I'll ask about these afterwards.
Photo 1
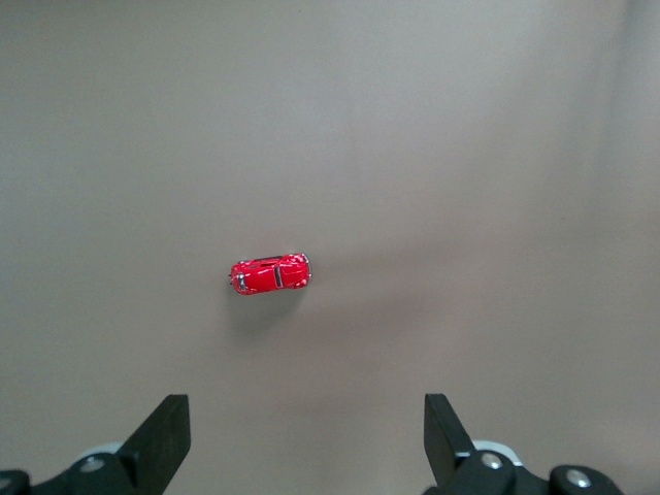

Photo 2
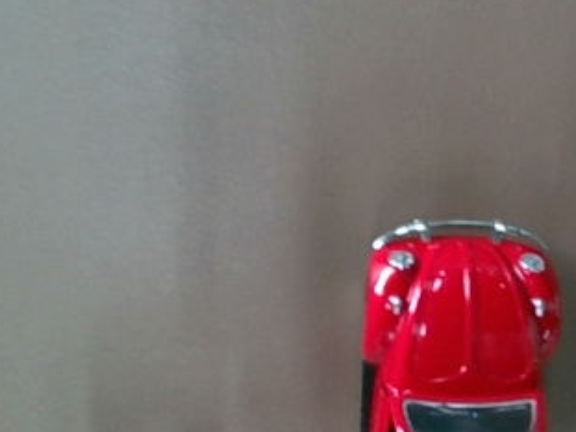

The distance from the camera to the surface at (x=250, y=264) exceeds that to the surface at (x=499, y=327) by 3.9 cm.
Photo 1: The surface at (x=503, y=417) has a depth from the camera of 60.1 cm.
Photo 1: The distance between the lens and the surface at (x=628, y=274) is 55.5 cm.
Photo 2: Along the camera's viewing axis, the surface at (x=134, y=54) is 17.2 cm out.
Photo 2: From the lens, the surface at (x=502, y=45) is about 16.6 cm away.
